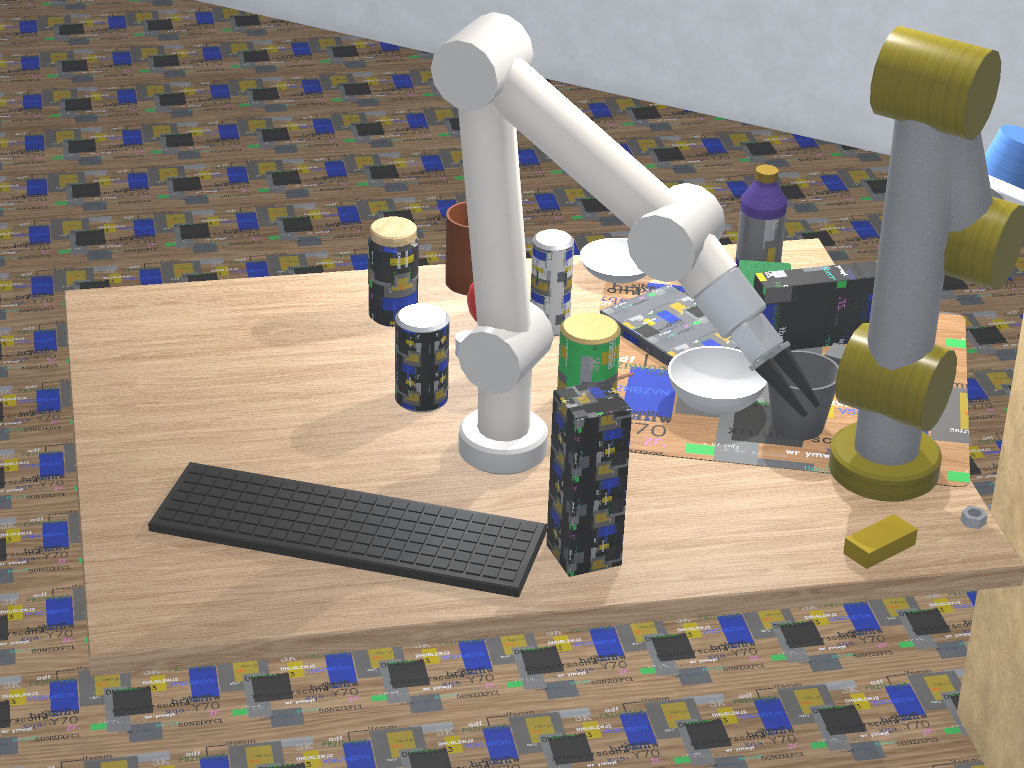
<question>What's the as-the-crow-flies distance from the bowl at pixel <715, 379> to the can at pixel <588, 350>?</question>
<answer>21 cm</answer>
<question>Could you estimate how far the bowl at pixel <715, 379> is from the camera?</question>
<answer>298 cm</answer>
<question>how far away is the spot at pixel <1022, 200> from the camera in this shot</question>
<answer>276 cm</answer>
<question>Taking depth into account, what's the distance between the book at pixel <665, 323> and the keyboard at pixel <351, 529>?</question>
<answer>61 cm</answer>
<question>How far does the keyboard at pixel <351, 529> lie from the point of view of this shot?</question>
<answer>267 cm</answer>
<question>Which of the two, the spot at pixel <537, 641> or the can at pixel <588, 350>, is further from the camera?</question>
<answer>the spot at pixel <537, 641></answer>
<question>How far into the scene is the book at pixel <665, 323>, counting from the camera?</question>
<answer>307 cm</answer>
